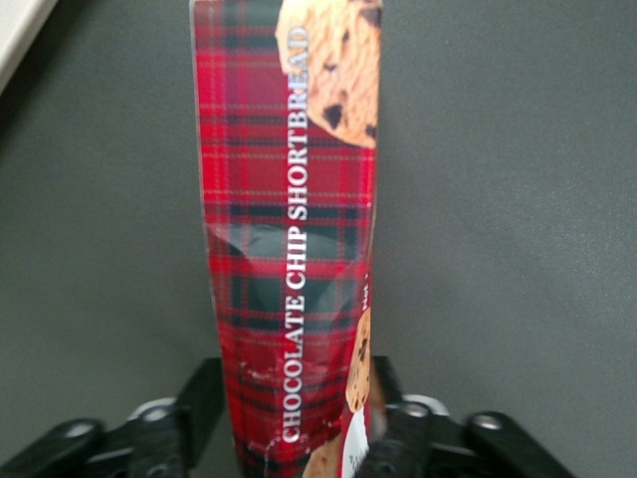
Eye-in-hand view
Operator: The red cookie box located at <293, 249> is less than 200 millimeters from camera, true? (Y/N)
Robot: Y
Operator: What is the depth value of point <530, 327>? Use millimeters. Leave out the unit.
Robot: 171
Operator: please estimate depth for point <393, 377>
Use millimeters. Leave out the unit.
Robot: 133
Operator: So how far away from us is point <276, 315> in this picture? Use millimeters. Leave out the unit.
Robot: 89
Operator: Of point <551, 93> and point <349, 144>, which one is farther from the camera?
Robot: point <551, 93>
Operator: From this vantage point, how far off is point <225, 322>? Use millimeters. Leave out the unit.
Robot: 94
